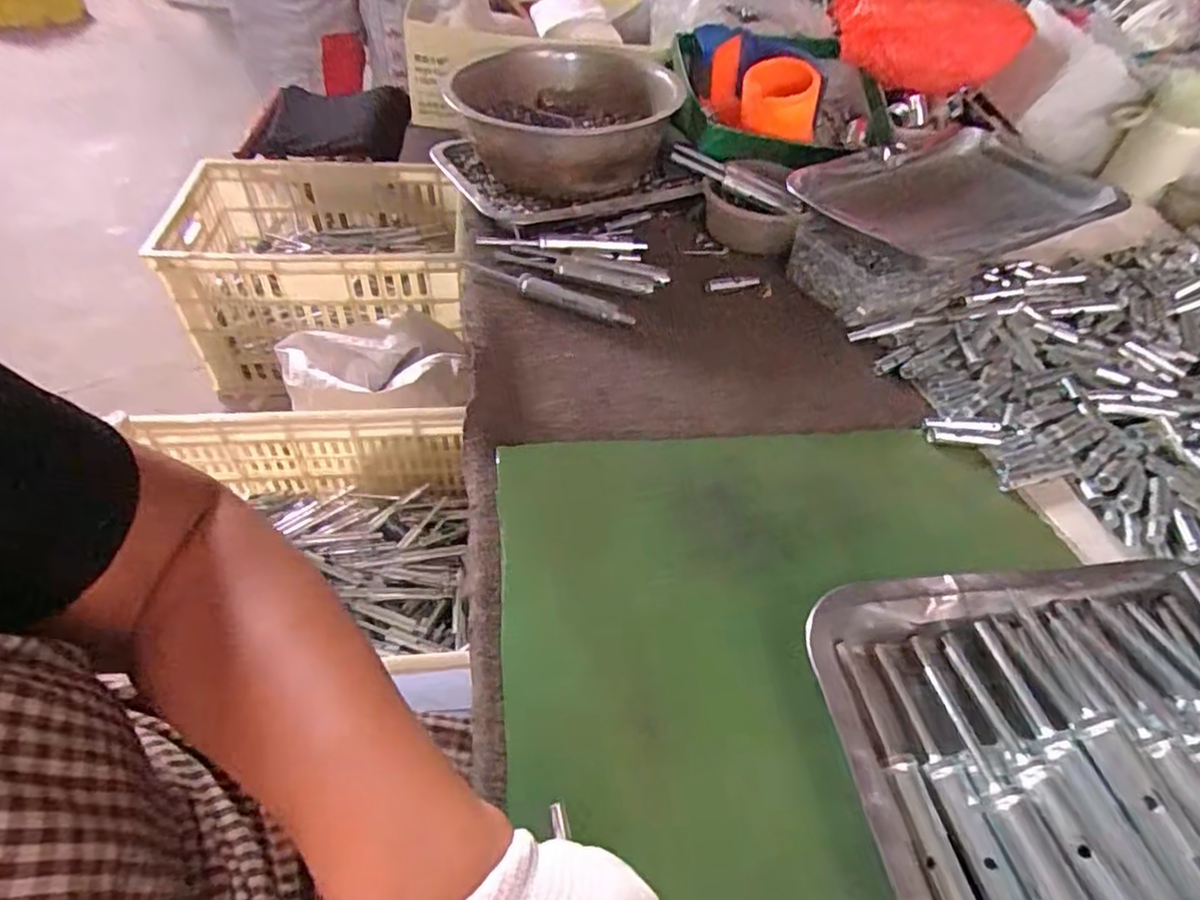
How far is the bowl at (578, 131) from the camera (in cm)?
63.3
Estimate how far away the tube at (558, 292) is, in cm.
54.1
